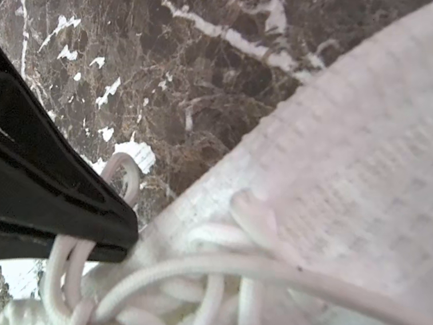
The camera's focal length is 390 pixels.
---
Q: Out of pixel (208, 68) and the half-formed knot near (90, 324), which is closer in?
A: The half-formed knot near (90, 324) sits closer.
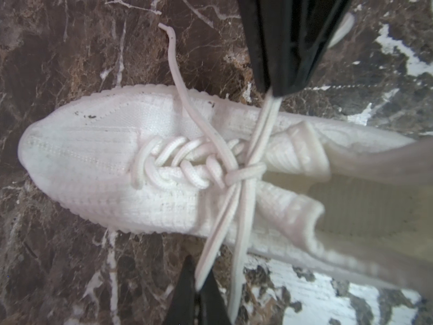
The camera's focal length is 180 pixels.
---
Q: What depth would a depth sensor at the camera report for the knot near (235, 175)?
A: Estimated at 70 millimeters.
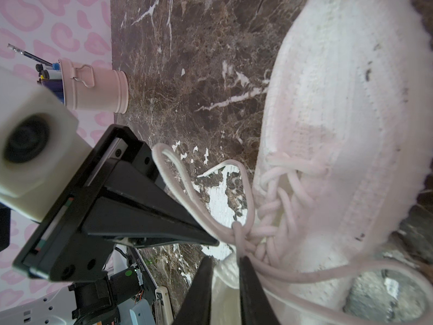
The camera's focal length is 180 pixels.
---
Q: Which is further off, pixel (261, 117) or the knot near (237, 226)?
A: pixel (261, 117)
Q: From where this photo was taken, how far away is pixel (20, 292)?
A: Maybe 600 millimeters.
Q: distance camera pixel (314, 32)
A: I'd say 101 millimeters.
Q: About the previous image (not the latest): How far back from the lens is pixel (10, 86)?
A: Somewhere near 144 millimeters.
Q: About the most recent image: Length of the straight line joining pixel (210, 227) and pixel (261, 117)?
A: ~105 millimeters
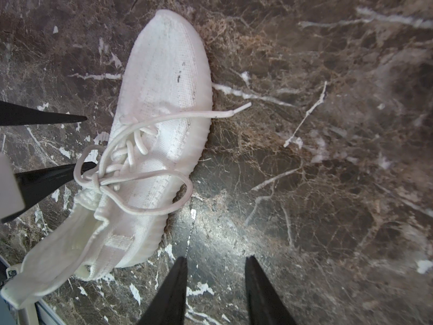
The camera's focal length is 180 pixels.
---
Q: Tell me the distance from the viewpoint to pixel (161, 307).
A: Around 63 millimeters.
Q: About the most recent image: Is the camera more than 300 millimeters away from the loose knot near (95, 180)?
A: No.
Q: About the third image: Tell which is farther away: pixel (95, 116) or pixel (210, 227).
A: Looks like pixel (95, 116).
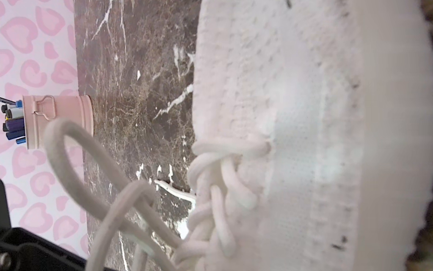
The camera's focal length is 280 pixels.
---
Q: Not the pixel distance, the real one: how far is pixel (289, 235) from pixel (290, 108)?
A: Somewhere around 41 millimeters.
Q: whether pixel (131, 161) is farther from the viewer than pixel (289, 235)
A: Yes.
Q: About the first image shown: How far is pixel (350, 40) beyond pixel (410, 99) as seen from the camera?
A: 43 millimeters, approximately.
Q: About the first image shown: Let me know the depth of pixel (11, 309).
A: Roughly 112 millimeters.
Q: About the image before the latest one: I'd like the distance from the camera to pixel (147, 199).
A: Looks like 175 millimeters.
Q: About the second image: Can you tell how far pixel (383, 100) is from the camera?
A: Roughly 135 millimeters from the viewpoint.
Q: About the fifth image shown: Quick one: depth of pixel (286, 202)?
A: Pixel (286, 202) sits about 106 millimeters away.
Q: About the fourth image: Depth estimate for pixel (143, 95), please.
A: Somewhere near 161 millimeters.
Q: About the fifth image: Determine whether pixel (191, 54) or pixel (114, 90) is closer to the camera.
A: Should be pixel (191, 54).
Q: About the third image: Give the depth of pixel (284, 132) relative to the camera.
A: 107 millimeters.
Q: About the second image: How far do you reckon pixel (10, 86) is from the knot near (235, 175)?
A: 220 millimeters or so.
